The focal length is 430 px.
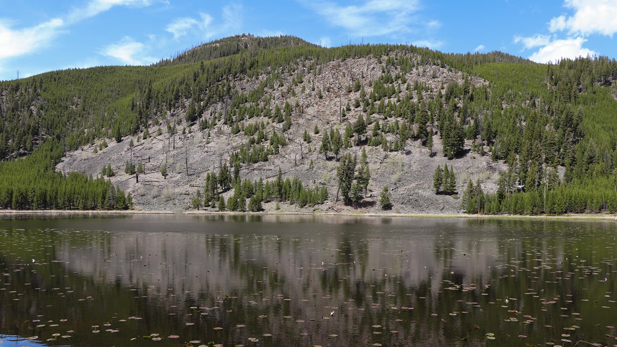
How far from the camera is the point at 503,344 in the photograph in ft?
51.2

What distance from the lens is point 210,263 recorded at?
34219mm

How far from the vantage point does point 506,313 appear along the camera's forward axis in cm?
1961

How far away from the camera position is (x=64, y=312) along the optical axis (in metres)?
19.3

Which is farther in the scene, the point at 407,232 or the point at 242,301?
the point at 407,232

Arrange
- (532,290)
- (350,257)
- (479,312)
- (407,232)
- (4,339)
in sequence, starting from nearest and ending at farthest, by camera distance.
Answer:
1. (4,339)
2. (479,312)
3. (532,290)
4. (350,257)
5. (407,232)

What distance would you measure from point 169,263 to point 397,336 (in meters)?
22.8

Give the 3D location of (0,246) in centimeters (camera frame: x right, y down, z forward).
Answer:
(-3205, 756, 4472)

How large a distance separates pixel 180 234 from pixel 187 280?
38028 mm

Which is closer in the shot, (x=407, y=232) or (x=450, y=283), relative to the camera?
(x=450, y=283)

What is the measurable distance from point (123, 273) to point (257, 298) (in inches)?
472

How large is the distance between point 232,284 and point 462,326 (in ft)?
44.9

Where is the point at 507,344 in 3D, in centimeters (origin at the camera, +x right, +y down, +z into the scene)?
(723, 620, 1559)

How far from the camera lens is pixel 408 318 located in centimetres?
1864

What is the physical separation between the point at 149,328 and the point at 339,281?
13003mm

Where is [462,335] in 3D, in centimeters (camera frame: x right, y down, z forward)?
(592, 623, 1647)

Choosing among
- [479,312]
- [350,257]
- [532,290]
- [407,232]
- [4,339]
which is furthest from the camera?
[407,232]

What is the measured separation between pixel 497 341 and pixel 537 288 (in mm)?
11054

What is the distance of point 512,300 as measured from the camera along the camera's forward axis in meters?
22.0

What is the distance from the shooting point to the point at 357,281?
88.6ft

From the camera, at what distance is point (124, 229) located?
7231 centimetres

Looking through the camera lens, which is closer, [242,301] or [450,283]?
[242,301]

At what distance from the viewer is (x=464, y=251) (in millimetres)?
42875
